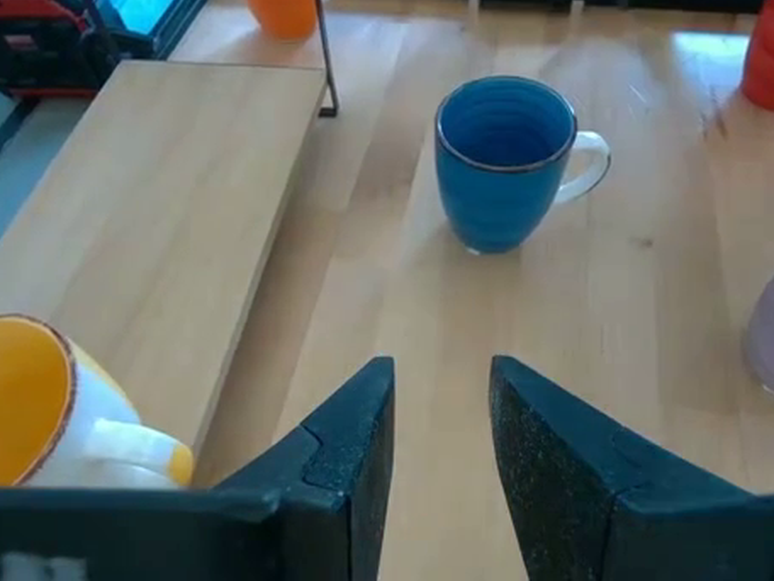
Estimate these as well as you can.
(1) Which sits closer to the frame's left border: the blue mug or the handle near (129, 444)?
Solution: the handle
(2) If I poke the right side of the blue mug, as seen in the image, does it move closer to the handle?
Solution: yes
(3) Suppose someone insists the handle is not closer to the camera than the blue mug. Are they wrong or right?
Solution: wrong
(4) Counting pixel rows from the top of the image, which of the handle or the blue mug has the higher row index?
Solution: the handle
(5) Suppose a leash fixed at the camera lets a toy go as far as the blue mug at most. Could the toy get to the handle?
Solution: yes
